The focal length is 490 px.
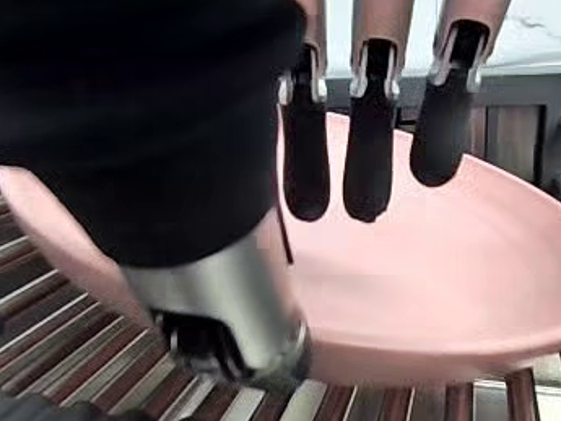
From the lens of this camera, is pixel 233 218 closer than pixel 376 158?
Yes

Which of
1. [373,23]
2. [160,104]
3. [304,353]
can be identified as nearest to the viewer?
[160,104]

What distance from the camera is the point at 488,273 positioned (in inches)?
7.59

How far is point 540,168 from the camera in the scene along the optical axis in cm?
27.6

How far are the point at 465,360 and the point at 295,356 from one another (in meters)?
0.040

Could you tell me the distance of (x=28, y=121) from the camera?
0.050 metres

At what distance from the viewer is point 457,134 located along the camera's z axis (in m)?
0.127

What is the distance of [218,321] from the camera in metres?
0.069

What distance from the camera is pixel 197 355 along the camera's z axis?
75mm

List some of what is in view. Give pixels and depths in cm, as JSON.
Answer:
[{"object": "pink plate", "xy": [501, 275], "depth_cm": 19.1}]

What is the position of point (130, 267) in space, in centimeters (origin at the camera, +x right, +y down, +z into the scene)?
(-1.9, 0.7, 6.5)

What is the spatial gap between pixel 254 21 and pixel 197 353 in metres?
0.048

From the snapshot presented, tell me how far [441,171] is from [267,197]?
0.268ft

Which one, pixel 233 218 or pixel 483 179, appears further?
pixel 483 179

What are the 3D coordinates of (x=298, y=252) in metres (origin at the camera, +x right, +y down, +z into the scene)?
(0.007, 0.016, 0.189)

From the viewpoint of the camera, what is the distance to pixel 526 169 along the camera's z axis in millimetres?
280

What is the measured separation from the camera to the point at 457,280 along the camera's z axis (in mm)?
190
